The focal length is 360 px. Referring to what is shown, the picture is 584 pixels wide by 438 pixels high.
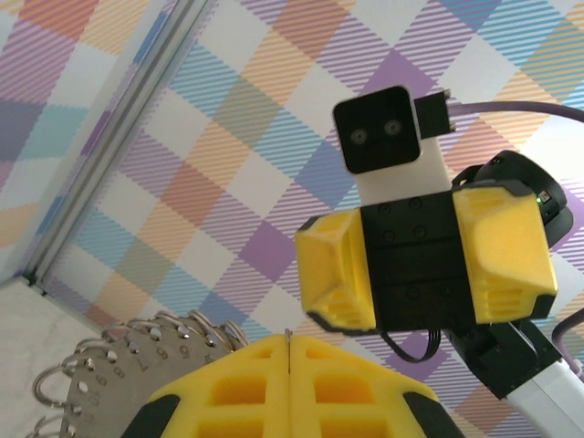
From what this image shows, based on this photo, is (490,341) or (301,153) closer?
(490,341)

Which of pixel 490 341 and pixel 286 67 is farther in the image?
pixel 286 67

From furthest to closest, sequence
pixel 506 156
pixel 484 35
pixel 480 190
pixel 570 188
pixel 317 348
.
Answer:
pixel 570 188, pixel 484 35, pixel 506 156, pixel 480 190, pixel 317 348

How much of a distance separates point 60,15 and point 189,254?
1.359 ft

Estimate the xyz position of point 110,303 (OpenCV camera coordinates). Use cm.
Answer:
(-35.2, 16.7, 71.3)

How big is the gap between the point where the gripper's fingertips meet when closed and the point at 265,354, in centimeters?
1.4

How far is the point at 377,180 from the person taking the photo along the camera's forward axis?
20.0cm

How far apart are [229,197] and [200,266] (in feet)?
0.48

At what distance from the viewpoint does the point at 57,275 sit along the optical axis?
708 mm

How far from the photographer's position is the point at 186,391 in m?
0.07

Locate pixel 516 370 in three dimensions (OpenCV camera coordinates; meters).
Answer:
(0.162, 0.106, 0.250)

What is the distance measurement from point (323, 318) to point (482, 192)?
0.09 metres

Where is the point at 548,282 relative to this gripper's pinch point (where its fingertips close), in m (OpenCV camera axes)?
(0.082, -0.015, 0.020)

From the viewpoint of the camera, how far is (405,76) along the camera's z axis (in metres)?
0.57

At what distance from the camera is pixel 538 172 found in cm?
23.2

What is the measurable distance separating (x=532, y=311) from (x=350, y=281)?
0.07 metres

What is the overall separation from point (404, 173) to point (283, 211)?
0.45 meters

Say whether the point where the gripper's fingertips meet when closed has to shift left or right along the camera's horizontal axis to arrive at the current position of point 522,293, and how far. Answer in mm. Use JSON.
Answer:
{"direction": "right", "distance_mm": 76}

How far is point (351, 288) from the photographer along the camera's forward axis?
0.13m

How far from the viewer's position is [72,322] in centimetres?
63.0

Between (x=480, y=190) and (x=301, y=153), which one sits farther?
(x=301, y=153)

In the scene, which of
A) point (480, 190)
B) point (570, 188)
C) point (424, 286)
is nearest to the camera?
point (480, 190)

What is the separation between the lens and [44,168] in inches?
20.65

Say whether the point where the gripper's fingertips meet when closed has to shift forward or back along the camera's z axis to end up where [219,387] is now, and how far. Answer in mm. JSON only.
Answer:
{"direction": "back", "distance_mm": 23}

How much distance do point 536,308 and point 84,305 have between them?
78.7 cm

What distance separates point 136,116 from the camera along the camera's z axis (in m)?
0.60

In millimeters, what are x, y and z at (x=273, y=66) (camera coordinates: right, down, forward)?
(-22, -251, 582)
